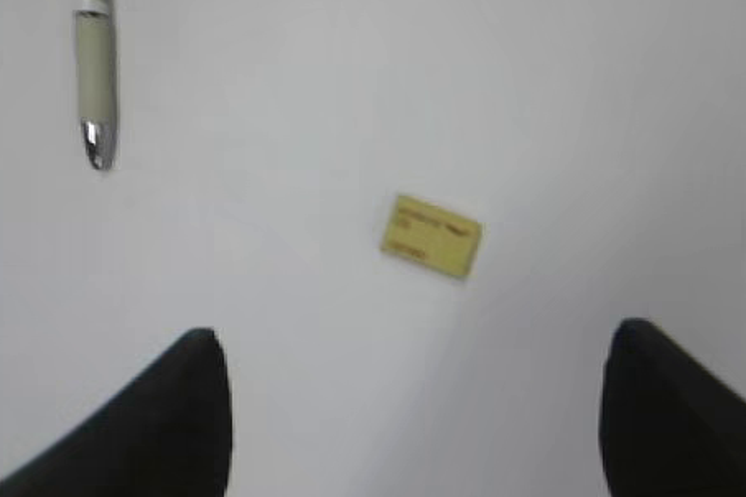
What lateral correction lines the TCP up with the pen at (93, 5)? Left by 11.0 cm
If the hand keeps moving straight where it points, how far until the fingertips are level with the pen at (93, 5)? Roughly 19.3 cm
